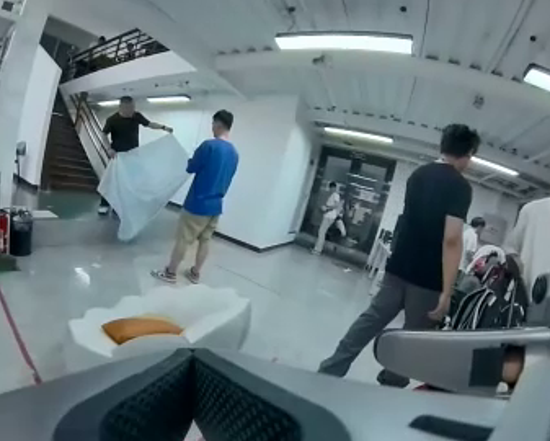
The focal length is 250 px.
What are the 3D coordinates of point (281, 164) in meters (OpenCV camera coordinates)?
(0.126, -0.927, 4.148)

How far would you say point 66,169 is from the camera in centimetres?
330.7

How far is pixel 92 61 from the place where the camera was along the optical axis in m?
4.630

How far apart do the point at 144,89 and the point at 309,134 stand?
384.1 cm

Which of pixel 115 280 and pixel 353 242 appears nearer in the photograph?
pixel 115 280

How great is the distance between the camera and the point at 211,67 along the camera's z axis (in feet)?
10.360

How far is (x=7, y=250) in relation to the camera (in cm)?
119.2

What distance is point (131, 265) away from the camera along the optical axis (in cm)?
208.1

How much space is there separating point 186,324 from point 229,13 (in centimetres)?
295.1

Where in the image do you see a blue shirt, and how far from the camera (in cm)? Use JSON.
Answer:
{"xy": [209, 177], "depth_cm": 217.9}

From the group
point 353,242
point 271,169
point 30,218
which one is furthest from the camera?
point 353,242

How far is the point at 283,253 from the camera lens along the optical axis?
15.409 ft

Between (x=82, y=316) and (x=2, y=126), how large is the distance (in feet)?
5.393

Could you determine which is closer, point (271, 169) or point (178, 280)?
point (178, 280)

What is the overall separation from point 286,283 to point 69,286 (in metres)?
2.433

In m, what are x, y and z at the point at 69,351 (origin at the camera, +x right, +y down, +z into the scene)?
(-0.735, 0.513, 0.632)

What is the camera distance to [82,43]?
5406 millimetres

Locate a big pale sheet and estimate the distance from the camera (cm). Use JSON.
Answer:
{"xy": [141, 193], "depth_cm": 241.6}

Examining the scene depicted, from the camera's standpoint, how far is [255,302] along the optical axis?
7.523ft
